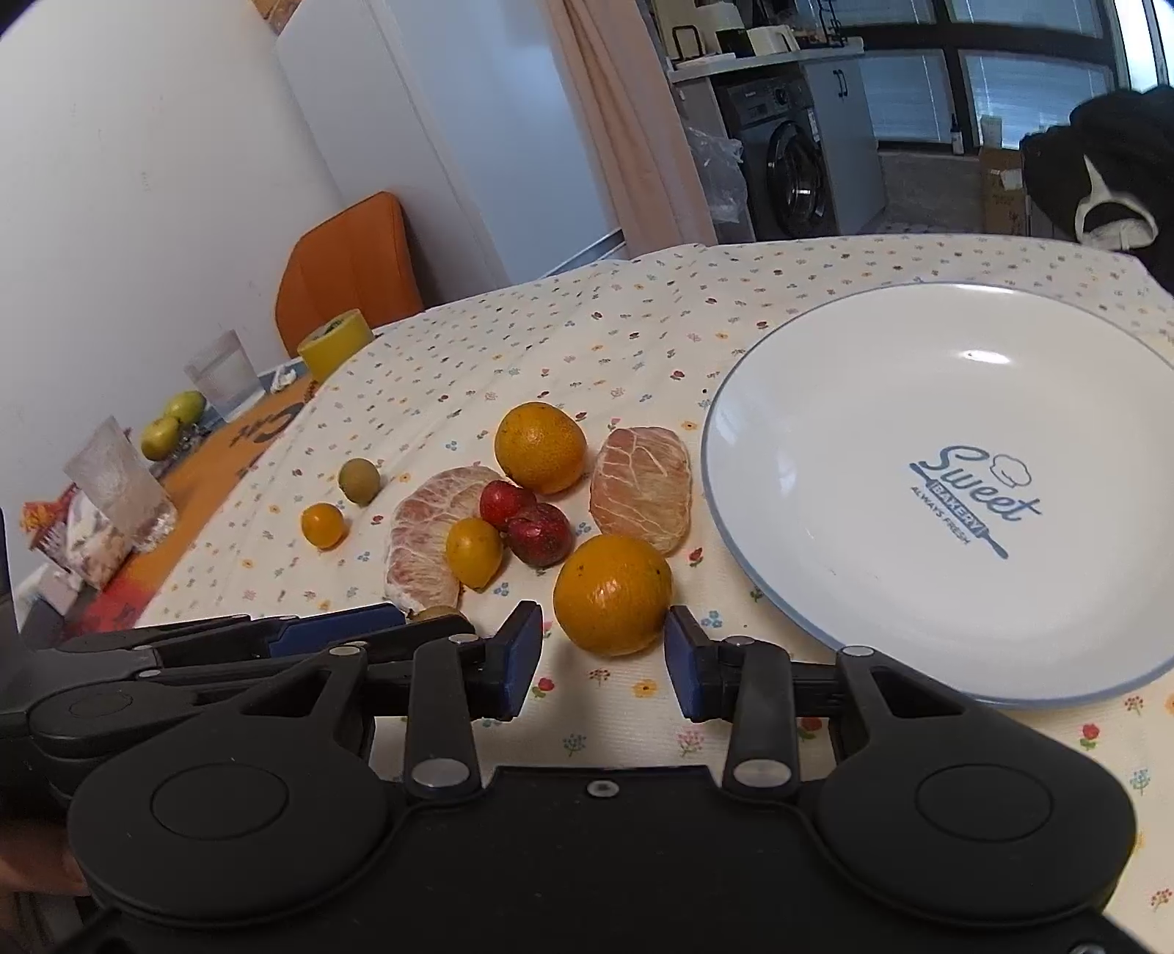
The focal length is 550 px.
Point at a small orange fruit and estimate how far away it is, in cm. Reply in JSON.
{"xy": [540, 448], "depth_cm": 23.3}
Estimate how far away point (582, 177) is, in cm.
101.8
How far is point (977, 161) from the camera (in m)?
1.637
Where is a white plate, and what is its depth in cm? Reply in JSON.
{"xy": [894, 409], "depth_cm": 20.7}
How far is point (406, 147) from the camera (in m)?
0.860
